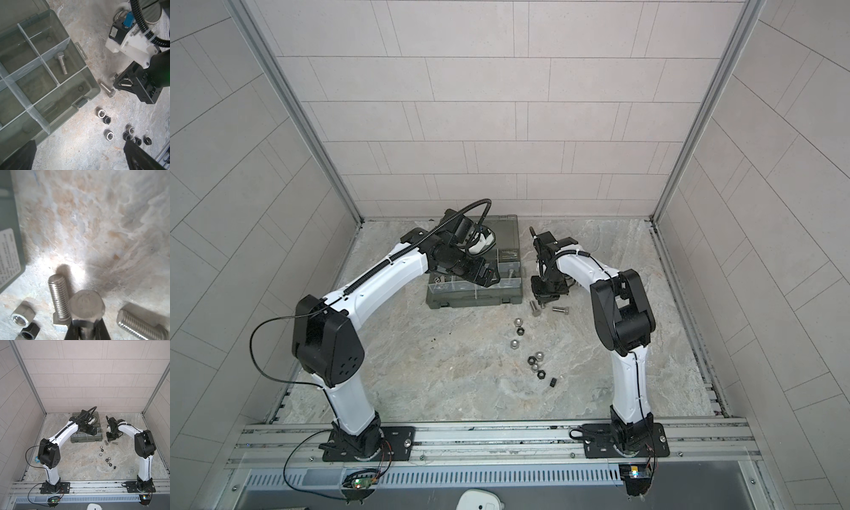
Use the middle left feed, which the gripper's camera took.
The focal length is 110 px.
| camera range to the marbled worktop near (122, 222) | 77mm |
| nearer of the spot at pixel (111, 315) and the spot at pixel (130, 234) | the spot at pixel (130, 234) |
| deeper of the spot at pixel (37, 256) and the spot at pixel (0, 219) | the spot at pixel (37, 256) |
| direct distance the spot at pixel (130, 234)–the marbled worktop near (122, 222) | 10mm |
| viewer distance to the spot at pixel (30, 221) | 91mm |
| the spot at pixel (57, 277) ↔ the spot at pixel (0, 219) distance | 56mm |
